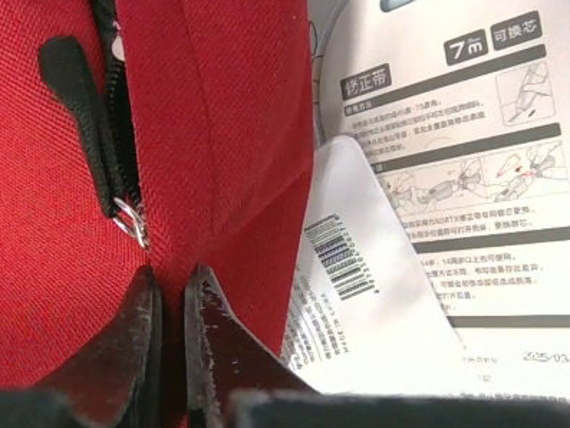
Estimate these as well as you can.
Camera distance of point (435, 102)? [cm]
roughly 18.4 cm
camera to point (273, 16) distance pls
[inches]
roughly 5.8 in
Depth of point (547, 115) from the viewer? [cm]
roughly 16.6 cm
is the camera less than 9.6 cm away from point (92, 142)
no
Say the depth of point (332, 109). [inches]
roughly 8.1 in
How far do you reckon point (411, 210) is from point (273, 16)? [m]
roughly 0.074 m
